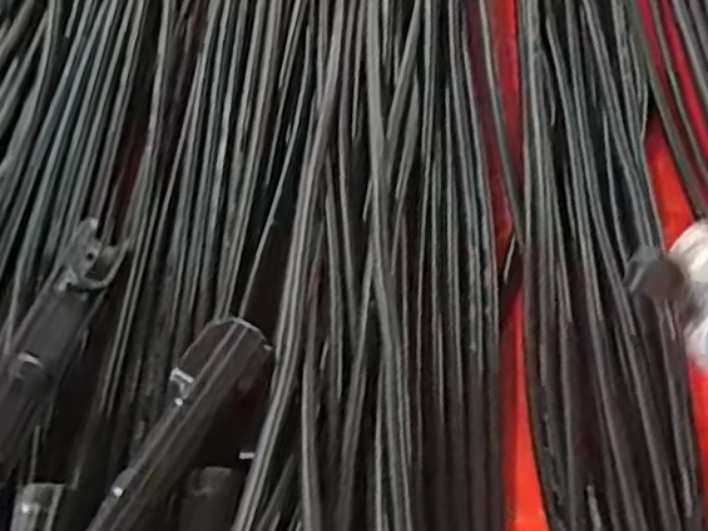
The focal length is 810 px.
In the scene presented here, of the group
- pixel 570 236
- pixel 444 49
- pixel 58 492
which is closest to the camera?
pixel 58 492

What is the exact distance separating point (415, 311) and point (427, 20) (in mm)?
235

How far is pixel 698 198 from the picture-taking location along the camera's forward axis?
0.527 m

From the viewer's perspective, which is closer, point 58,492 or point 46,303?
point 58,492

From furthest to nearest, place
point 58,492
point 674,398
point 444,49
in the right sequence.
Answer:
point 444,49 → point 674,398 → point 58,492

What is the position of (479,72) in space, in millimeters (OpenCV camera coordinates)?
(88, -135, 566)

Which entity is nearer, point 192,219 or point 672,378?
point 672,378

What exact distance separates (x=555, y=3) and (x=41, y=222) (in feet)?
1.282

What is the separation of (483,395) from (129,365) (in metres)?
0.200

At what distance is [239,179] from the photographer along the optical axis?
515 mm

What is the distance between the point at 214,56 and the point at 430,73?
0.150m

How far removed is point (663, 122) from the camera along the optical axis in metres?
0.557

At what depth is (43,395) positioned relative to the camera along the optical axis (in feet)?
1.411

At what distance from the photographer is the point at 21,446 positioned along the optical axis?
0.415 m

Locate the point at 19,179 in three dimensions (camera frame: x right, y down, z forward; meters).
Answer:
(-0.209, -0.054, 0.511)

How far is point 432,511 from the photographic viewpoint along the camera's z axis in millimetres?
414

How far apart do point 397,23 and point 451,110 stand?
8.6 cm

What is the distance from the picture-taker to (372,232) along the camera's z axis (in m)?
0.475

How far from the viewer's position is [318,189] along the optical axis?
506 mm

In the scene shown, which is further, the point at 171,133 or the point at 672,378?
the point at 171,133

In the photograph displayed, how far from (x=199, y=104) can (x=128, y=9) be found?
0.333ft

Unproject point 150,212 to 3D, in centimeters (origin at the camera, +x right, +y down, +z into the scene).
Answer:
(-12.7, -3.3, 50.9)

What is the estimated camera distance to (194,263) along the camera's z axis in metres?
0.487
